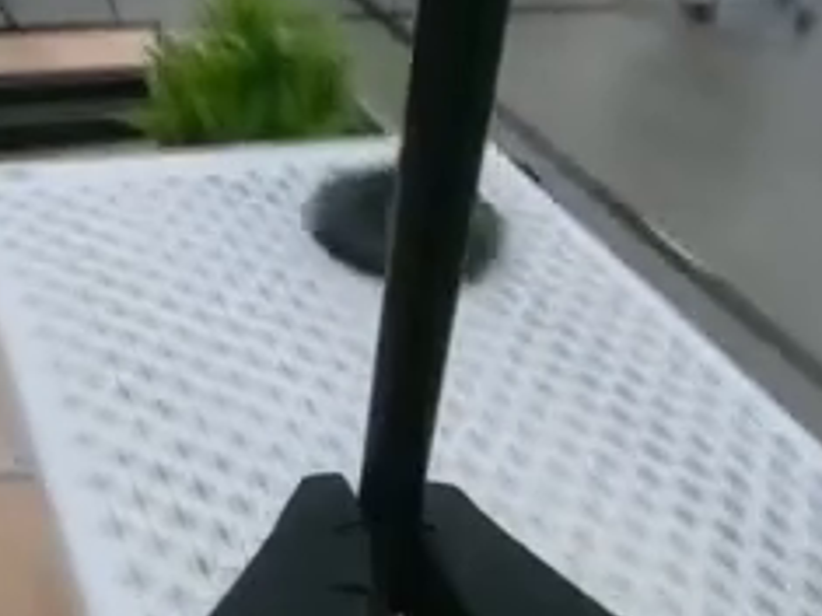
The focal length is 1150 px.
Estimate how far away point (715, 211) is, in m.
2.59
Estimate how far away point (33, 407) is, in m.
0.30
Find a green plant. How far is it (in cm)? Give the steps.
Pixel: (246, 78)
Edges: (152, 57), (348, 57)
Apparent size = 348 - 152 = 196 px
Real size ≈ 9.2 cm
Distance = focal length · real size / apparent size = 1150 · 9.2 / 196 = 54.0 cm
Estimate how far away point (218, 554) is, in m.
0.27
